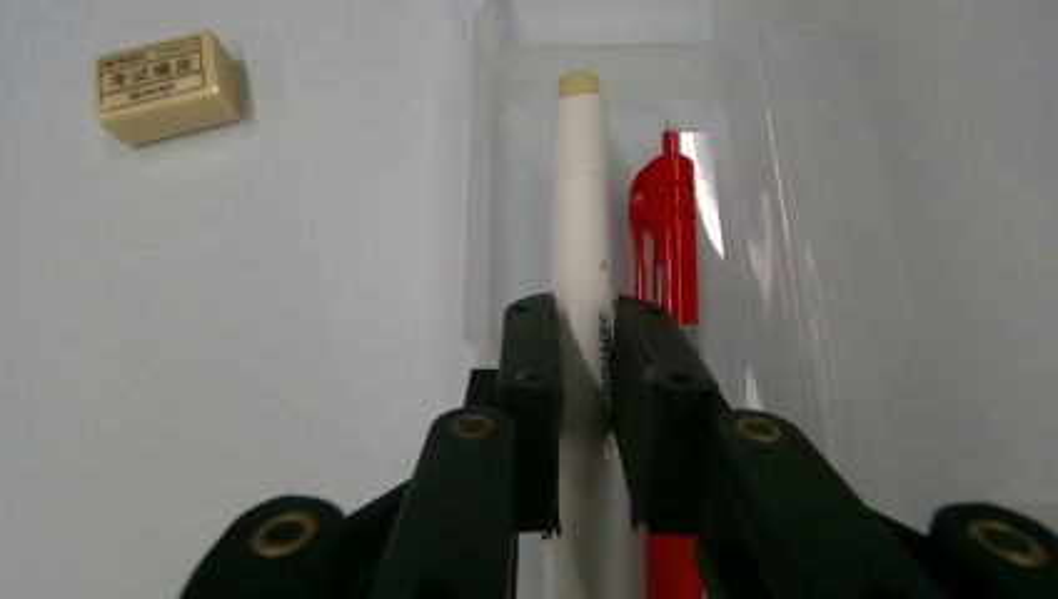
How wide is the small cream-yellow eraser at pixel column 165, row 91 from the gripper's point of view (meters)? Format: JSON

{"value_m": 0.024}

nearer the camera? the small cream-yellow eraser at pixel column 165, row 91 or the white marker
Format: JSON

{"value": "white marker"}

